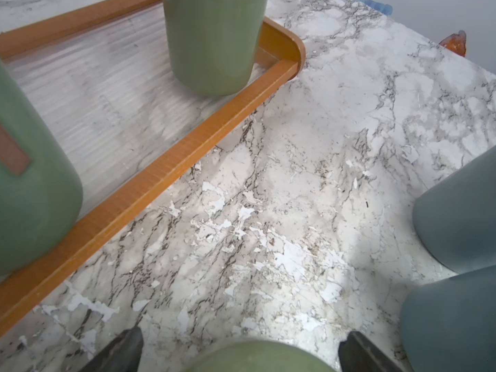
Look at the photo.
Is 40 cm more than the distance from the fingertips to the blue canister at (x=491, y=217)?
yes
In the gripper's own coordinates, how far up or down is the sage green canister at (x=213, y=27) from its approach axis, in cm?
The TCP, moving up or down in the gripper's own frame to center on the sage green canister at (x=213, y=27), needs to go 11.7 cm up.
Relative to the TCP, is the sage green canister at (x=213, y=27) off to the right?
no
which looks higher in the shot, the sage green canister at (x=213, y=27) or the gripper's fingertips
The sage green canister at (x=213, y=27) is higher in the shot.
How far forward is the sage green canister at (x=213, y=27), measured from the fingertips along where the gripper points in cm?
In the gripper's forward direction, the gap from the tips to the sage green canister at (x=213, y=27) measures 11.6 cm.
